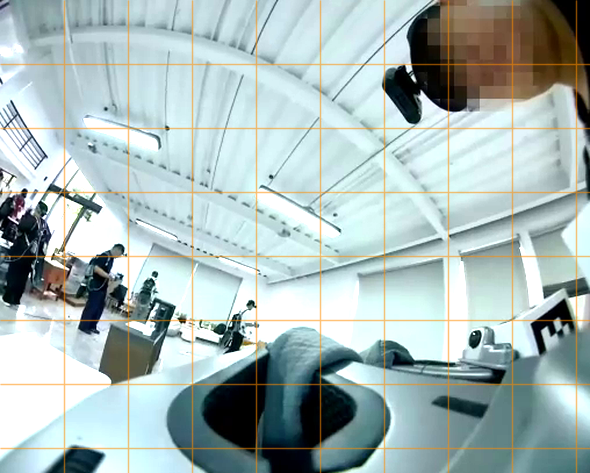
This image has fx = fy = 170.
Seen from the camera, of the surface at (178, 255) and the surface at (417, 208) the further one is the surface at (178, 255).
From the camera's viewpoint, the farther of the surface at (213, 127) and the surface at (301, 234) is the surface at (301, 234).
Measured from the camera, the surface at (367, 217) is 2.44 meters away.
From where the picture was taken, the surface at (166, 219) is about 3.55 meters away.
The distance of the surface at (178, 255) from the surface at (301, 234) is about 3.55 meters.
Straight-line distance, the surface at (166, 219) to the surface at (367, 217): 4.19 meters.
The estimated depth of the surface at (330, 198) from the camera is 2.28 meters.
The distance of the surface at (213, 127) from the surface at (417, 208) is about 2.53 meters.
